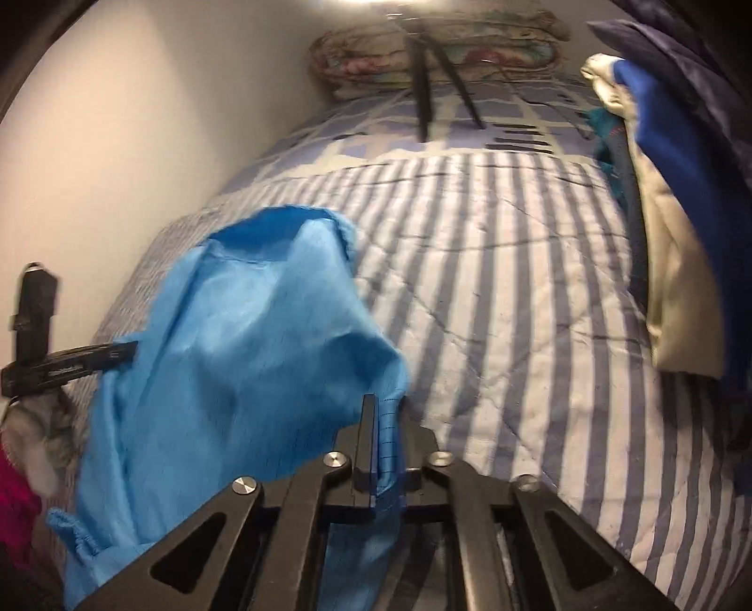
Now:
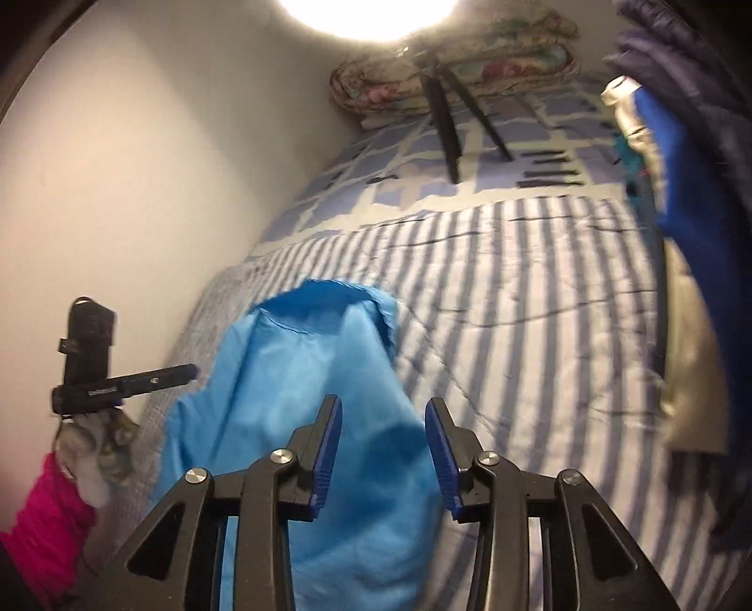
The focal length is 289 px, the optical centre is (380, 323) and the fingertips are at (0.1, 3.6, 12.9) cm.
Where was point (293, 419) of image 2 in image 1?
[234, 341]
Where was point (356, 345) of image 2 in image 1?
[312, 255]
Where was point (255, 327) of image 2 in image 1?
[203, 259]
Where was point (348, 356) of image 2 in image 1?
[302, 264]
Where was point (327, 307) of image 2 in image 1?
[281, 236]
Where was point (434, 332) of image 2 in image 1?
[396, 256]
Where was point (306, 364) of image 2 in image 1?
[253, 287]
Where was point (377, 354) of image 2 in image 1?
[334, 264]
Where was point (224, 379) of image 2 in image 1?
[164, 312]
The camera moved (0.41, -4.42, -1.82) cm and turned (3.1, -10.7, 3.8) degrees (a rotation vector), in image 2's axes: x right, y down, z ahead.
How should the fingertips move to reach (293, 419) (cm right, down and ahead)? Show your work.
Match in image 1: (234, 341)
Lens distortion: too large to triangulate
Estimated depth ≈ 20.7 cm
Right of the camera ≈ -6.6 cm
Down from the camera ≈ 7.4 cm
From the fingertips = (right, down, depth) - fingertips = (-6.6, 7.4, 20.7) - (0.1, 3.6, 12.9) = (-6.7, 3.8, 7.8) cm
Between the fingers? no
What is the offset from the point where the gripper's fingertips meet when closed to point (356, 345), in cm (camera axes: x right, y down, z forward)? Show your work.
Match in image 1: (312, 255)
Lens distortion: small
With the camera's turn undone = (312, 255) rotated by (-3.1, 10.7, -3.8) degrees = (364, 276)
Shift in y = 276 - 345 = -69 px
Pixels from centre = 276 - 323 = -47 px
Depth = (focal length × move down - pixels from centre × move ahead) / shift = (289 × (-4.42) - (-47) × (-1.82)) / (-69) = (-1277.38 - 85.54) / (-69) = -1362.92 / (-69) = 19.8 cm
Right of the camera = (x - centre x) × depth / focal length = (356 - 380) × 19.8 / 289 = -1.6 cm
Down from the camera = (y - centre y) × depth / focal length = (345 - 323) × 19.8 / 289 = 1.5 cm
From the fingertips = (right, down, depth) - fingertips = (-1.6, 1.5, 19.8) - (0.1, 3.6, 12.9) = (-1.7, -2.1, 6.9) cm
Between the fingers? no
